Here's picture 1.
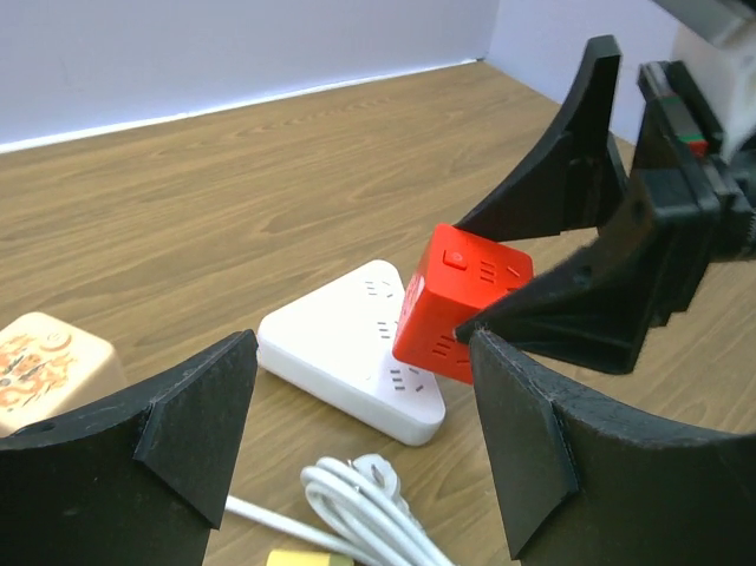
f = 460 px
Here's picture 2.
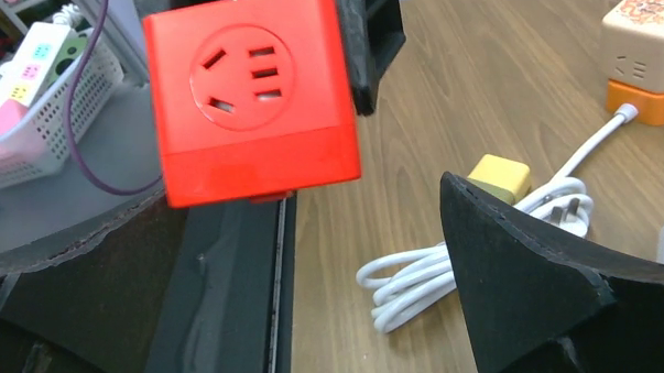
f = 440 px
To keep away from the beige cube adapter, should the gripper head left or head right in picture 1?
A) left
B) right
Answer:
B
